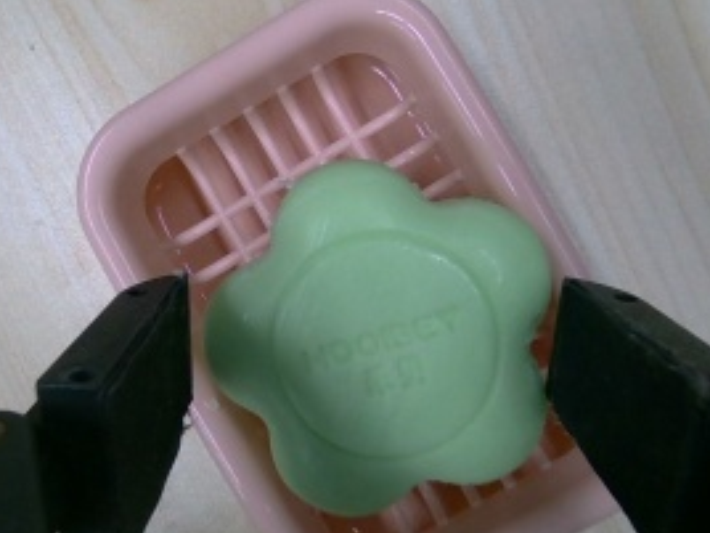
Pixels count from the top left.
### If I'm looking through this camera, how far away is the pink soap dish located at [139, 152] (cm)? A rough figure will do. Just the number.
11

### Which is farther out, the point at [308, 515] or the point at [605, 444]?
point at [308, 515]

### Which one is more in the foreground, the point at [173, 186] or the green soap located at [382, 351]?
green soap located at [382, 351]

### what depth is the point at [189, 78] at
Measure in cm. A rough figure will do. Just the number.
11

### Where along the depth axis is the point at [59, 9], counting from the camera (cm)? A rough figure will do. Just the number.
14

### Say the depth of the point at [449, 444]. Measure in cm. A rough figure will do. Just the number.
10

